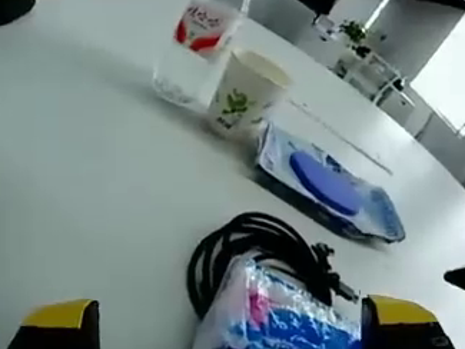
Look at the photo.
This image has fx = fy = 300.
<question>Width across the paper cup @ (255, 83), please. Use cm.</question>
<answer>About 5.4 cm across.</answer>
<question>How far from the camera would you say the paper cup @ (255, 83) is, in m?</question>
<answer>Somewhere near 0.268 m.</answer>
